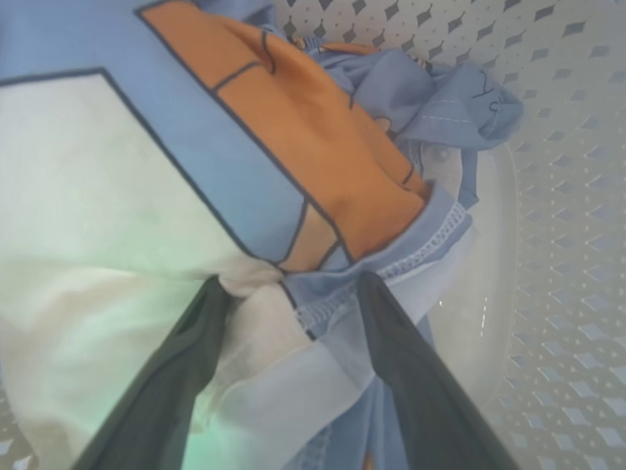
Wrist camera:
| depth at the surface at (616,448) | 116 mm |
| greater camera distance (the basket located at (620,188), the surface at (470,329)) | the surface at (470,329) |
| the surface at (609,244) z-depth | 122 mm |
| viewer distance to the surface at (520,327) | 154 mm |
| camera-nearest of the surface at (460,347) and the surface at (616,384) | the surface at (616,384) |
